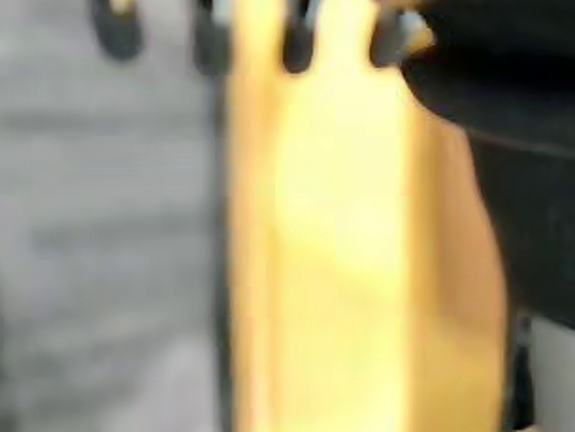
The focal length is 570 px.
<question>Let me know the depth of pixel (553, 382). Give it in millimeters. Roughly is fine.</question>
<answer>102 mm</answer>
<question>I'd like the distance from the camera to pixel (413, 176). Give it in millimeters. Roughly is fine.</question>
<answer>512 mm</answer>
<question>Give an estimate of the distance between pixel (298, 195) and pixel (44, 21). Give it in millimeters. Roughly is fine.</question>
<answer>305 mm</answer>
